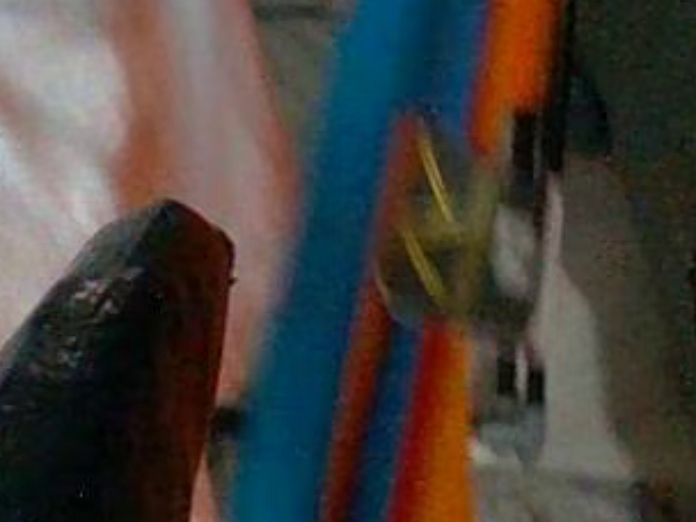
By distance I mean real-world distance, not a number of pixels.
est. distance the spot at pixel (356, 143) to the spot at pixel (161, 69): 9.4 in
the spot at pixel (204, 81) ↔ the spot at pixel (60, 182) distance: 2.5 in
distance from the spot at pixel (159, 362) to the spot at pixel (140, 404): 0.2 in
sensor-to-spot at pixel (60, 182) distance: 11.3 in
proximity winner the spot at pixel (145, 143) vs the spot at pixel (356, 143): The spot at pixel (356, 143)
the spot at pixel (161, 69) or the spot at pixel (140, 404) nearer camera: The spot at pixel (140, 404)
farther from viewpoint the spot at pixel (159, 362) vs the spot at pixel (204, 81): The spot at pixel (204, 81)
